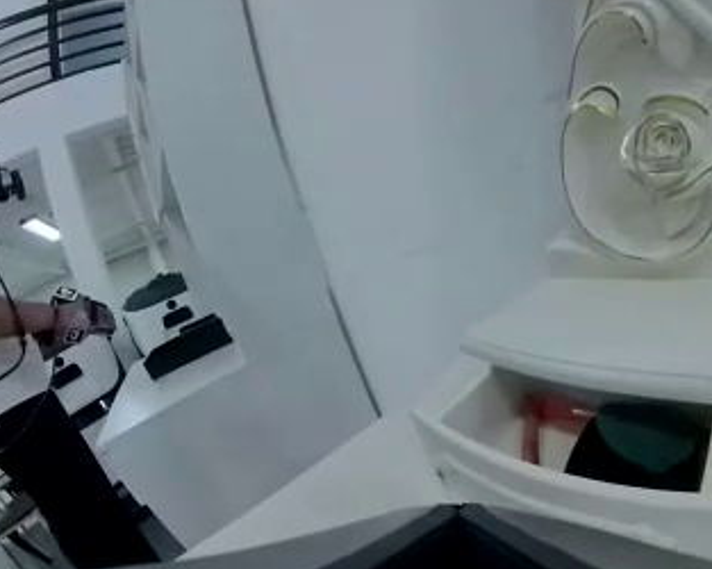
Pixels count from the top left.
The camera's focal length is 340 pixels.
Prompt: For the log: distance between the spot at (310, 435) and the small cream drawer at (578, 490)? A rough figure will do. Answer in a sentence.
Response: Taking depth into account, the spot at (310, 435) and the small cream drawer at (578, 490) are 32 inches apart.

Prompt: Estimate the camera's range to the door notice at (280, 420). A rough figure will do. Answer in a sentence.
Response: I can't tell, because I don't see any door notice.

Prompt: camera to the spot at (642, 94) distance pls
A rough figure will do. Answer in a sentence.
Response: Looking through the camera, the spot at (642, 94) is about 6 inches away.

